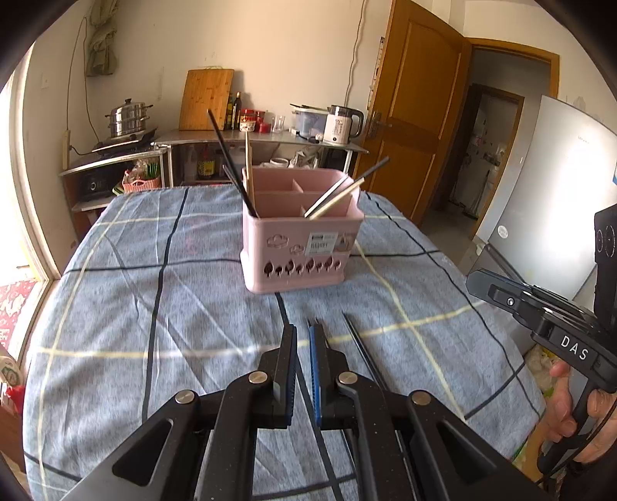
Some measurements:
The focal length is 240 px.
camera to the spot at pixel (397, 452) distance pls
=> roughly 1.8 inches
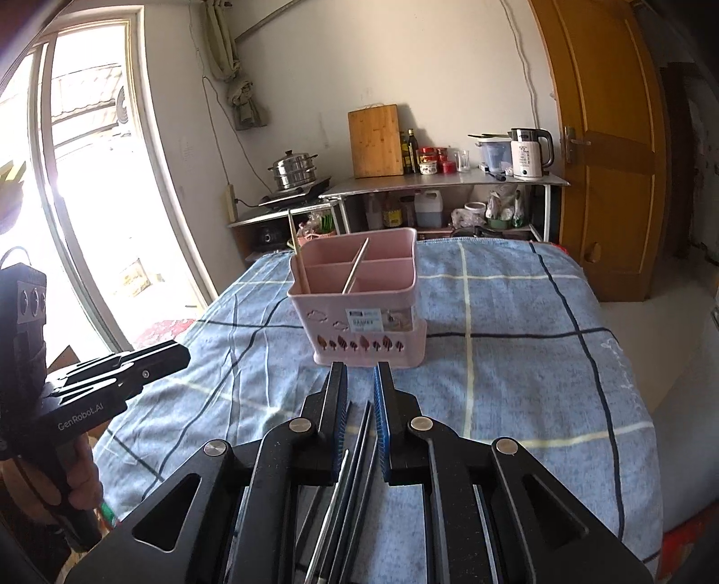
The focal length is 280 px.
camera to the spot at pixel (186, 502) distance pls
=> roughly 1.8 inches
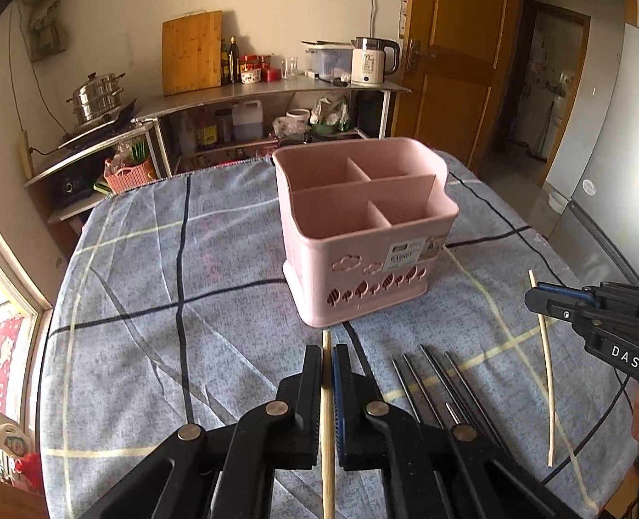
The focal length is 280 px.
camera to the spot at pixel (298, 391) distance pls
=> roughly 3.4 inches
